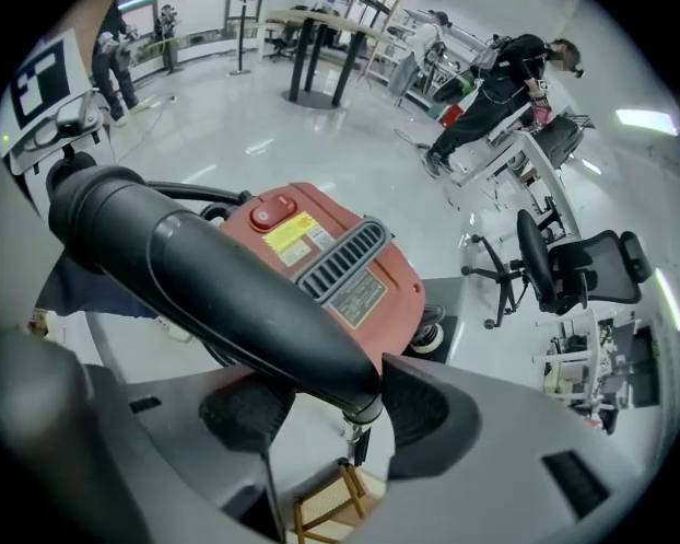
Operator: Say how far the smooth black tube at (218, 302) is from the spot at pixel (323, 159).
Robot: The distance is about 105.7cm.
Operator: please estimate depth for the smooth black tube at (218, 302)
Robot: It's 4.5cm away.
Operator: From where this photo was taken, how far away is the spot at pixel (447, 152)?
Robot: That's 109.2cm.
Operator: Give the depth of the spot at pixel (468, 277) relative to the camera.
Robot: Close to 90.8cm.
